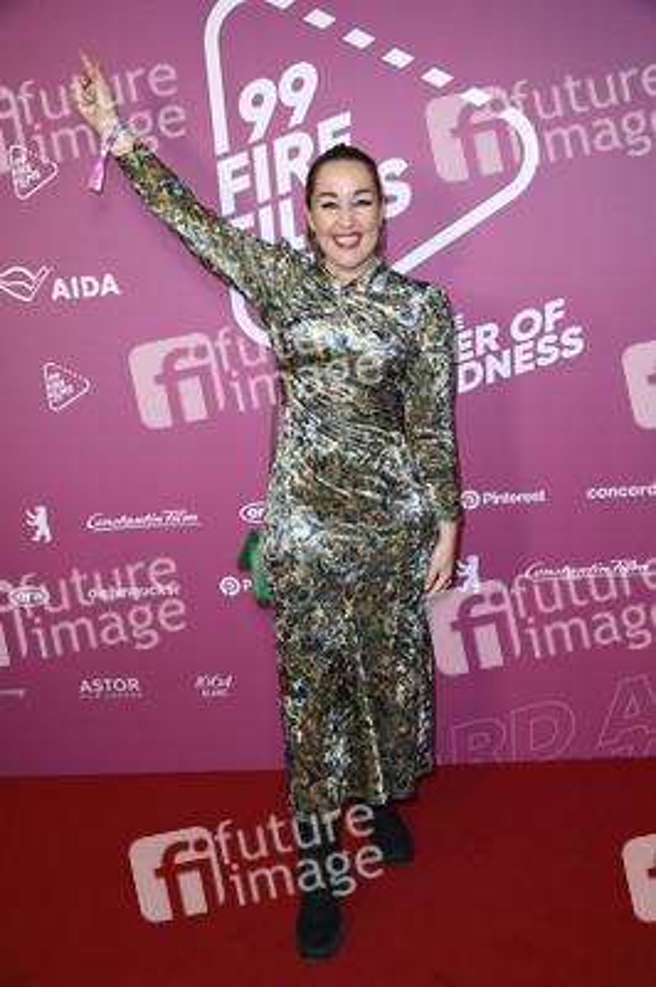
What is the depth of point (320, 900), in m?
1.993
